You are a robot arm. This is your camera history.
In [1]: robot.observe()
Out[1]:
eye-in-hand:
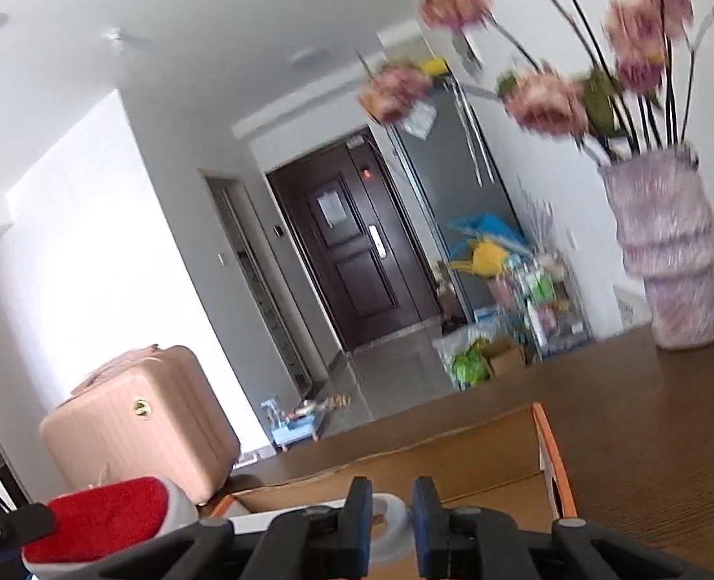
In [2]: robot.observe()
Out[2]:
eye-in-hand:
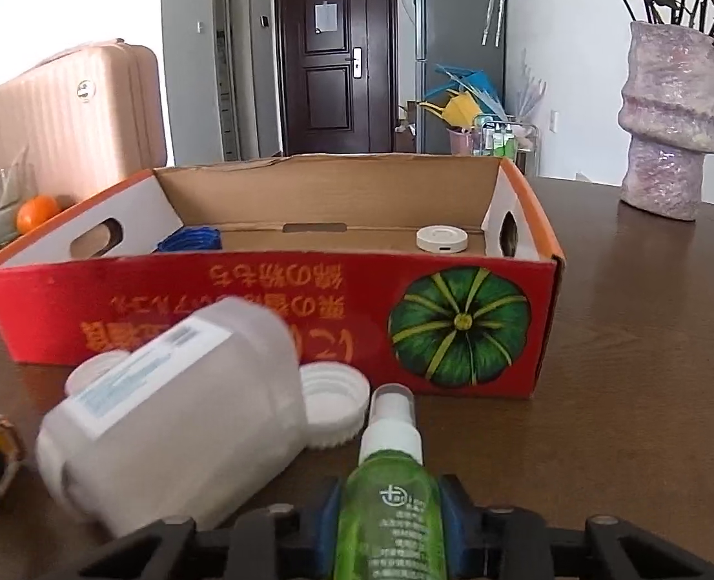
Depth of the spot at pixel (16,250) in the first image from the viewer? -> about 3.07 metres
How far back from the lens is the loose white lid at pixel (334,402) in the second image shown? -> about 0.19 metres
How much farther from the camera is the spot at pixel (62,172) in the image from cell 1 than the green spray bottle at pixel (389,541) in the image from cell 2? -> 2.81 metres
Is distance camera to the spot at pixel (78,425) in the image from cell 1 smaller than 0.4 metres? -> no
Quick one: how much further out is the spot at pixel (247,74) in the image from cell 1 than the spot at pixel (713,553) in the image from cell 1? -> about 3.38 metres
